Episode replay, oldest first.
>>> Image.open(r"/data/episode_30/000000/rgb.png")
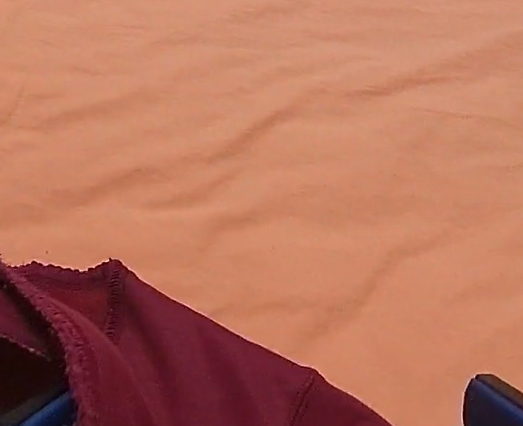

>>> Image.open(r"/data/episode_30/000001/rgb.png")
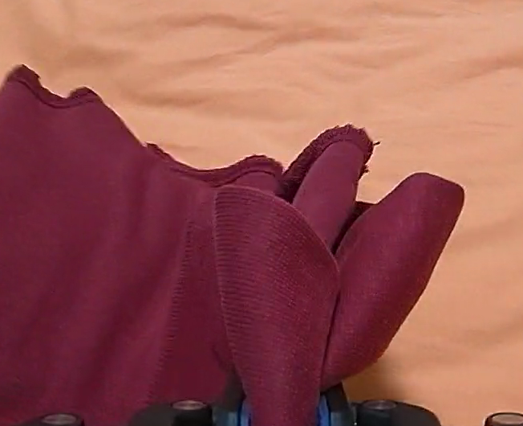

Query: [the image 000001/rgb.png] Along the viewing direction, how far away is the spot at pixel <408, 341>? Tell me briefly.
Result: The depth is 31.0 centimetres.
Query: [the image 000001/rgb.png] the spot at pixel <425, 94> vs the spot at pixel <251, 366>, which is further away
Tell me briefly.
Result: The spot at pixel <425, 94> is the farther one.
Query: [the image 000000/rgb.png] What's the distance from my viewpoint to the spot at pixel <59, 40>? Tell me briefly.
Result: 41.8 centimetres, roughly.
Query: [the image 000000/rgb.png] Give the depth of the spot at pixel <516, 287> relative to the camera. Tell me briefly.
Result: 33.1 centimetres or so.
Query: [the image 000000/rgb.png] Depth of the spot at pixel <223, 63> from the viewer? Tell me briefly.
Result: The spot at pixel <223, 63> sits about 42.9 centimetres away.
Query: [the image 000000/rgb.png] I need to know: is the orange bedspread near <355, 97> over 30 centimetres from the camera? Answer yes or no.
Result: yes
